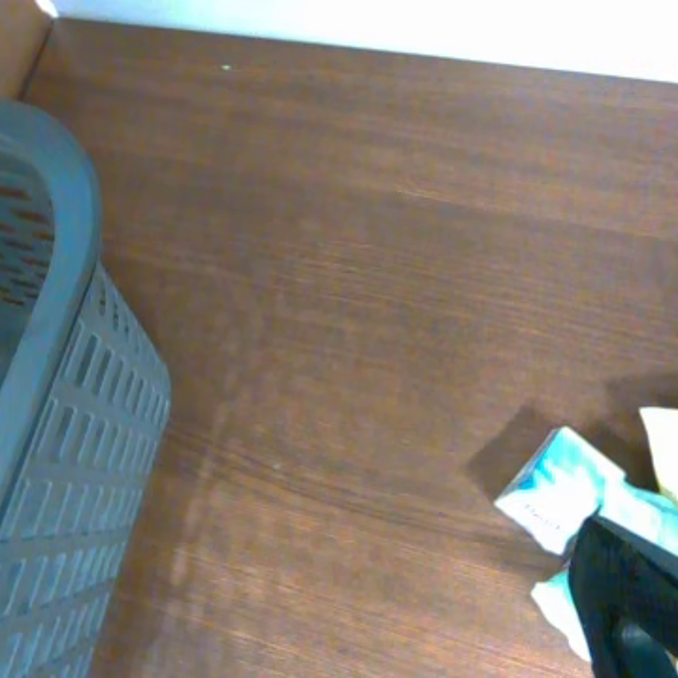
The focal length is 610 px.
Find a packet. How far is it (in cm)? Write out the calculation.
Location: (550, 498)
Edges: (525, 530), (593, 449)
Size in pixels = √((593 - 525)² + (530 - 449)²) = 106 px
Real size ≈ 7.4 cm
Depth = focal length × real size / size in pixels = 610 × 7.4 / 106 = 42.6 cm
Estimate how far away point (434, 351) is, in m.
0.49
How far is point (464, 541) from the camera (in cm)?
44.6
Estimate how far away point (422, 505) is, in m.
0.46
